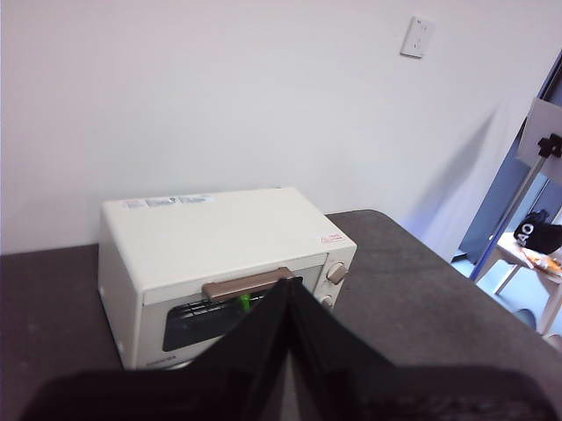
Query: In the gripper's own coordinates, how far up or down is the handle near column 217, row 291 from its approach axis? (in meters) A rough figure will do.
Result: It's 0.21 m down.
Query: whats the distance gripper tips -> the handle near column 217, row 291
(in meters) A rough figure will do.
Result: About 0.41 m from the handle near column 217, row 291.
